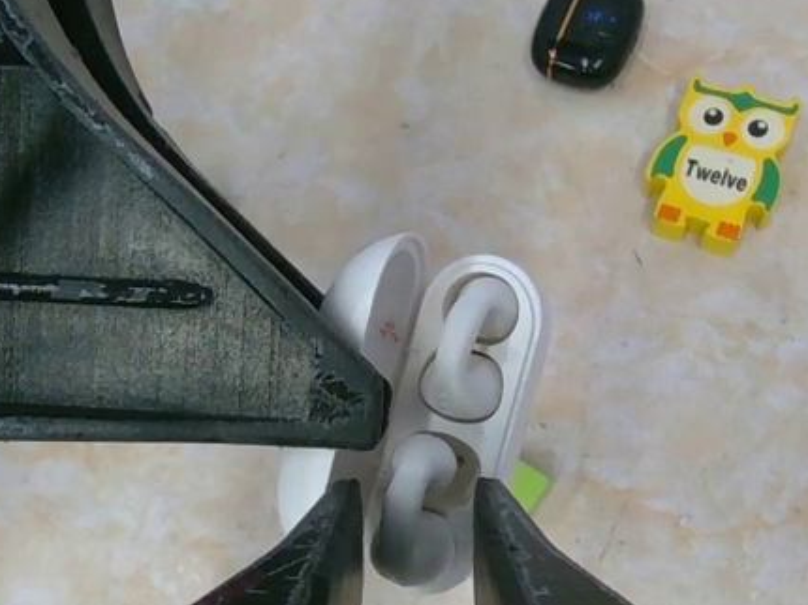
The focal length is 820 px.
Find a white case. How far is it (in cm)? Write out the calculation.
Position in the image: (513, 397)
Opposite edges: (370, 566), (457, 259)
Size in pixels = sqrt((457 - 370)^2 + (566 - 259)^2) = 319 px
Real size: about 6.0 cm
Depth = focal length * real size / size in pixels = 820 * 6.0 / 319 = 15.4 cm
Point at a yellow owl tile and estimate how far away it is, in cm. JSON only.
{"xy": [720, 164], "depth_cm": 34.1}
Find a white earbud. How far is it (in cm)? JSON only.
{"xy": [410, 538], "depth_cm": 14.8}
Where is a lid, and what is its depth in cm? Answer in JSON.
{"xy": [372, 303], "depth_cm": 13.7}
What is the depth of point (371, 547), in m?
0.151
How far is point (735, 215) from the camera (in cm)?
33.5
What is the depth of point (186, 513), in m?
0.376
